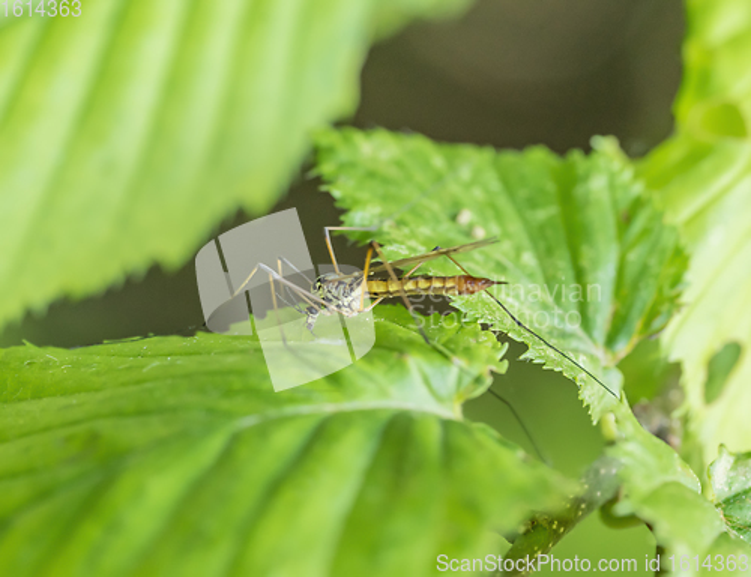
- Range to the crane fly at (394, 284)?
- Roughly 6.2 cm
